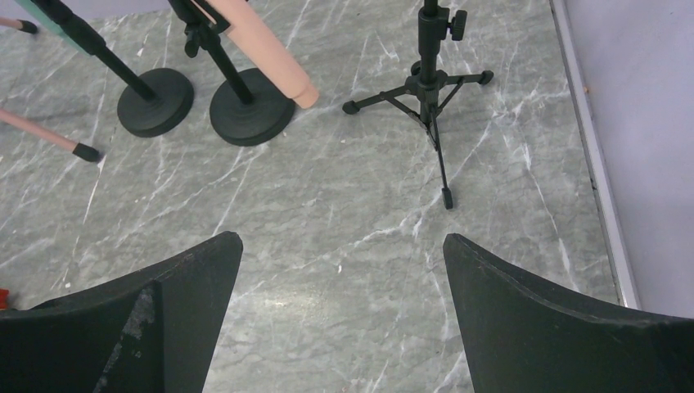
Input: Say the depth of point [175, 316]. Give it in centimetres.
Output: The depth is 9.6 cm.
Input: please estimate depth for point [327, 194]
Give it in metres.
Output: About 0.408 m.
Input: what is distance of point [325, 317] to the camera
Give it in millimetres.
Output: Point [325, 317] sits about 357 mm away.
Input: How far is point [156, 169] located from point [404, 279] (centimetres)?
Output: About 34.7 cm apart.
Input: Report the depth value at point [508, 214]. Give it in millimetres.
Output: 366 mm from the camera.
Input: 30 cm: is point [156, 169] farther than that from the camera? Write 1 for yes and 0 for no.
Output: 1
